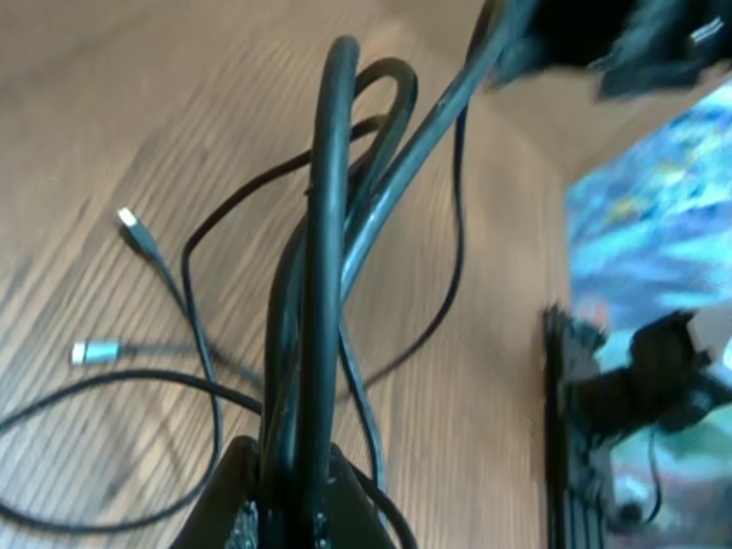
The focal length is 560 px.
From where the camera sits, does the spot at [26, 293] lie nearer than the spot at [717, 376]?
Yes
what's the real distance the spot at [442, 161] to the spot at [26, 293]
Tell me briefly.
I'd say 56.9 cm.
Measure the straight-line distance from the spot at [717, 376] to the spot at [455, 458]. Tell me briefly.
Roughly 22.6 cm.
dist the spot at [589, 397] to the spot at [699, 264]? Tell me briefly.
Estimated: 70.2 cm.
From the camera's point of view, which is nearer: the spot at [589, 397] or the spot at [660, 104]? Tell me briefly.
I'd say the spot at [589, 397].
Which of the spot at [442, 161] and the spot at [699, 264] is the camera farther from? Tell me briefly.
Farther: the spot at [699, 264]
What distance is the spot at [455, 458] from the camera at? Tell me briefly.
About 50.4 cm from the camera.
